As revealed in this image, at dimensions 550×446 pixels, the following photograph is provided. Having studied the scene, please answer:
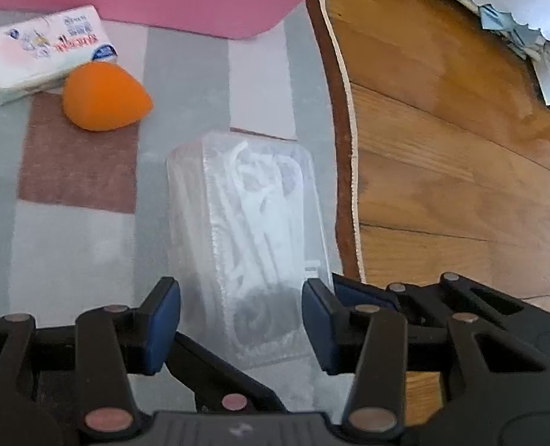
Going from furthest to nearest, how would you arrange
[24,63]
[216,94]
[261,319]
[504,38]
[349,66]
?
[504,38], [349,66], [216,94], [24,63], [261,319]

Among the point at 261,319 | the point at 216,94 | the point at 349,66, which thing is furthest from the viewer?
the point at 349,66

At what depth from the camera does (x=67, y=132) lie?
23.3 centimetres

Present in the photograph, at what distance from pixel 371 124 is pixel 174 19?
19.7 centimetres

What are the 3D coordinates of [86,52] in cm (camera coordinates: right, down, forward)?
(-10.7, -9.7, 22.8)

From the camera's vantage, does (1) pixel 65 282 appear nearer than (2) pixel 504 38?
Yes

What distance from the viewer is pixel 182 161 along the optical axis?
16.3 centimetres

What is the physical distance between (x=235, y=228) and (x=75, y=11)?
180 millimetres

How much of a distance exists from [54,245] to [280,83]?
20.7 cm

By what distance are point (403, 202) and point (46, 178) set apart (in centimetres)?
29.0

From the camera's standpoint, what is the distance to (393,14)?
47.0 cm

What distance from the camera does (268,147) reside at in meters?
0.174

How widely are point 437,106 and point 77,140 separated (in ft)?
1.256

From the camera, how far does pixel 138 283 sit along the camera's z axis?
0.779ft

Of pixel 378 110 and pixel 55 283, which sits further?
pixel 378 110

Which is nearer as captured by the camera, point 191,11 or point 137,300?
point 137,300

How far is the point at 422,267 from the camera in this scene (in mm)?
379

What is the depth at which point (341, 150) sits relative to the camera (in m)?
0.352

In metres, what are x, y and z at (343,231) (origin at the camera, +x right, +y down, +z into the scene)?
(0.051, 0.006, 0.330)

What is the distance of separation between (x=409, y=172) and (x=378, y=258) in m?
0.101

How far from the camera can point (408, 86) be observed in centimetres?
44.2

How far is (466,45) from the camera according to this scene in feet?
1.837

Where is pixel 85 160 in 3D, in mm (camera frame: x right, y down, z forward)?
(-106, -34, 236)
